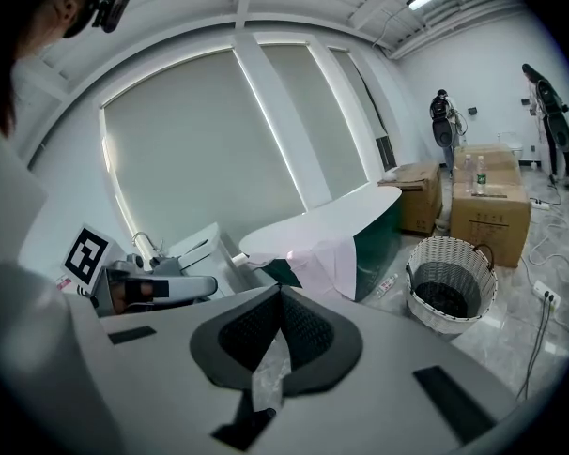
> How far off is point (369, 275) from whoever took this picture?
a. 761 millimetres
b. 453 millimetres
a
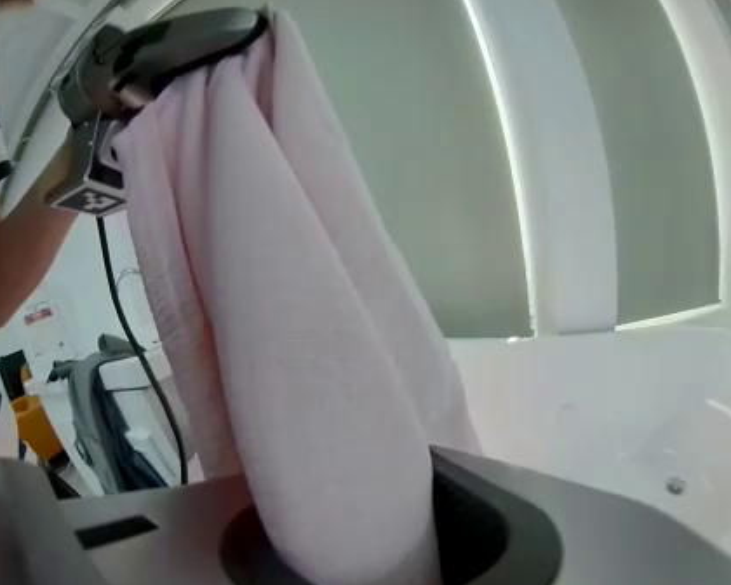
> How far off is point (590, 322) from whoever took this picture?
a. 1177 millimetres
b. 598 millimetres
b
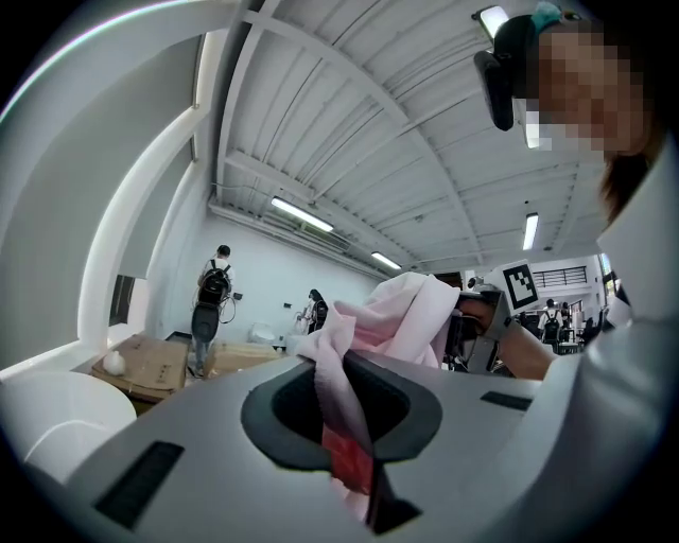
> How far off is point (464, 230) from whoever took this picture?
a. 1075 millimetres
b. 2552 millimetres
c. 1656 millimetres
b
